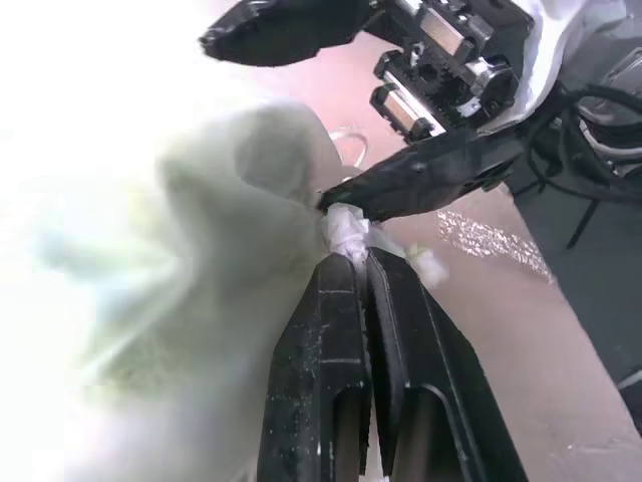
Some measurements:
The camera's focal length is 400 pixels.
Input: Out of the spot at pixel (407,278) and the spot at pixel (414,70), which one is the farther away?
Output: the spot at pixel (414,70)
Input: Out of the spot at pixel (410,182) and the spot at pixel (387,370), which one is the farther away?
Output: the spot at pixel (410,182)
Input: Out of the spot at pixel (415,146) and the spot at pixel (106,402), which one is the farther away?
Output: the spot at pixel (415,146)
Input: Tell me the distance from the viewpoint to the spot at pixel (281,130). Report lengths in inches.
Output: 4.1 inches
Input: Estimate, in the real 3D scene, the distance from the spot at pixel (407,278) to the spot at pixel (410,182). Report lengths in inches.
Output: 1.8 inches
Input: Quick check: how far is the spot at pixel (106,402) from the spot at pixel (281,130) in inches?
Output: 2.9 inches
